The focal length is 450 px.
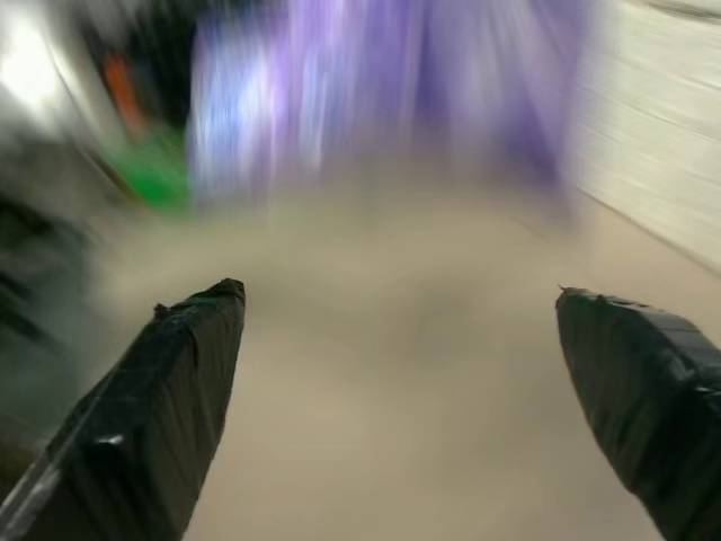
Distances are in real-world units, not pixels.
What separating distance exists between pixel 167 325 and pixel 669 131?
0.333 meters

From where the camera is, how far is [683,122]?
27.7 cm

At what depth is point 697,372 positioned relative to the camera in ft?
0.202

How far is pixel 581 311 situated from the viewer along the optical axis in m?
0.091

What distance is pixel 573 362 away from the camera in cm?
9.5

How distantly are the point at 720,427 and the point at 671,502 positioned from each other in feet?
0.056

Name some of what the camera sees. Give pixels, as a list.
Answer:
- pack [372,91]

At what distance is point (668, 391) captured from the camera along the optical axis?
6.4 centimetres

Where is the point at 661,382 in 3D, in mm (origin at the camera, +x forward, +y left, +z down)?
(65, -45, 17)

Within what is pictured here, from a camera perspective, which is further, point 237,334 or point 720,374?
point 237,334

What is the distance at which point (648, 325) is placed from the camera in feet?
0.240

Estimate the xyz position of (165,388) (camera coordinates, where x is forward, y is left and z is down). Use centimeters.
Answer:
(6.1, 2.6, 1.6)

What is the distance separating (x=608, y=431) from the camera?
0.263 ft

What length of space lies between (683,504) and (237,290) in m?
0.088

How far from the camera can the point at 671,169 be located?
295mm

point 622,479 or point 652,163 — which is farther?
point 652,163

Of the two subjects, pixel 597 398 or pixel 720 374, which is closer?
pixel 720 374

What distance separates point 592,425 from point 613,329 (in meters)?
0.022
